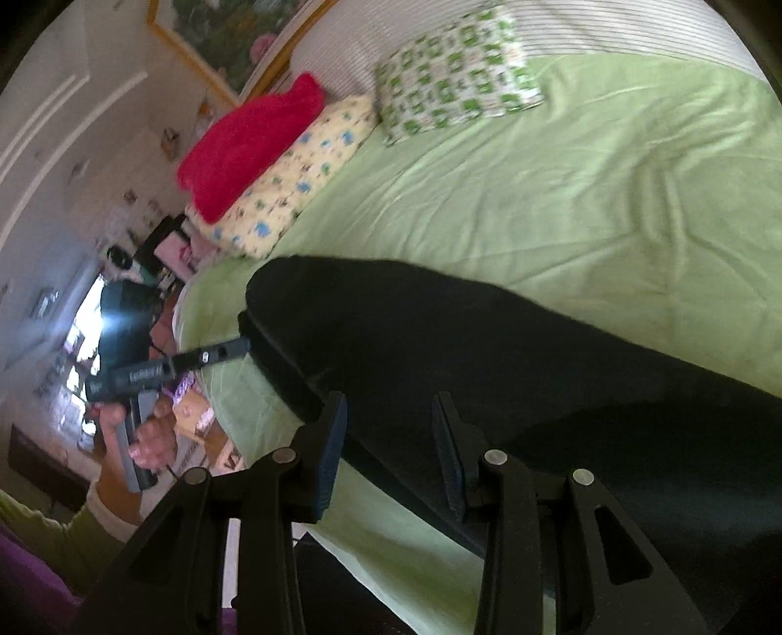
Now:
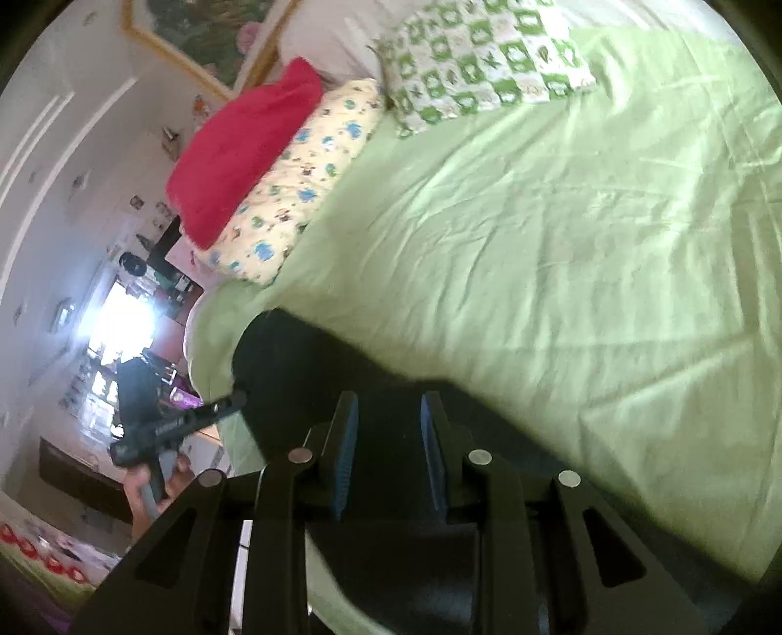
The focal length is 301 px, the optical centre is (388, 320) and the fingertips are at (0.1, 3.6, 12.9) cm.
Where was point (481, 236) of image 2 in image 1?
[438, 202]
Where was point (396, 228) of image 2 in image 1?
[376, 206]
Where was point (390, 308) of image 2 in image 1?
[368, 254]
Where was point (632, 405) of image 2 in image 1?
[540, 281]
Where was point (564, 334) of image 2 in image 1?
[490, 248]
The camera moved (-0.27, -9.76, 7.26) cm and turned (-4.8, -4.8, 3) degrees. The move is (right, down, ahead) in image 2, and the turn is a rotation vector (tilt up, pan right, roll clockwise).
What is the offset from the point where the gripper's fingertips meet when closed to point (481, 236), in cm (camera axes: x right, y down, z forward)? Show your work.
Same point in image 1: (438, 202)
Lens distortion: too large to triangulate
Estimated depth ≈ 24.3 cm
Right of the camera ≈ 8.0 cm
Down from the camera ≈ -7.3 cm
Offset = (right, down, depth) − fingertips = (8.0, -7.3, 24.3) − (0.1, 3.6, 12.9) = (7.9, -10.9, 11.4) cm
Would closing now pinch that exact spot? no
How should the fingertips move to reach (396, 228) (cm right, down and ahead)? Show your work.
Same point in image 1: (376, 206)
Lens distortion: too large to triangulate
Estimated depth ≈ 33.3 cm
Right of the camera ≈ 0.9 cm
Down from the camera ≈ -10.6 cm
Offset = (right, down, depth) − fingertips = (0.9, -10.6, 33.3) − (0.1, 3.6, 12.9) = (0.8, -14.2, 20.4) cm
Would closing now pinch that exact spot? no
